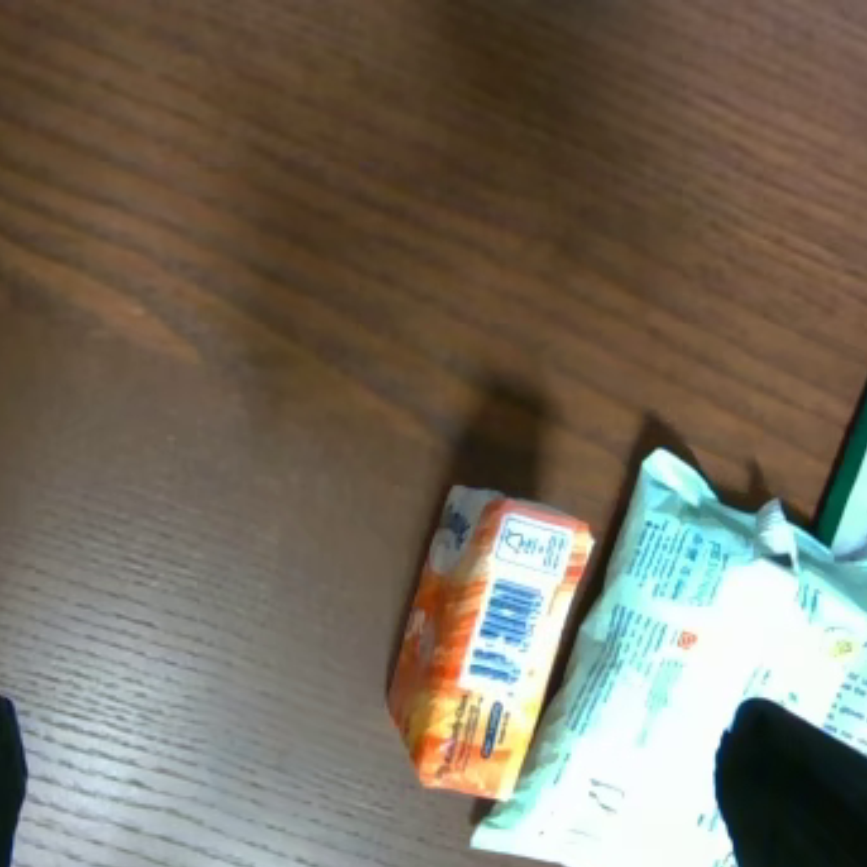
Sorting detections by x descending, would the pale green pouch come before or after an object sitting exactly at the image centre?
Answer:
Before
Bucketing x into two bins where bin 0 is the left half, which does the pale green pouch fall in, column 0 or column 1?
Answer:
Column 1
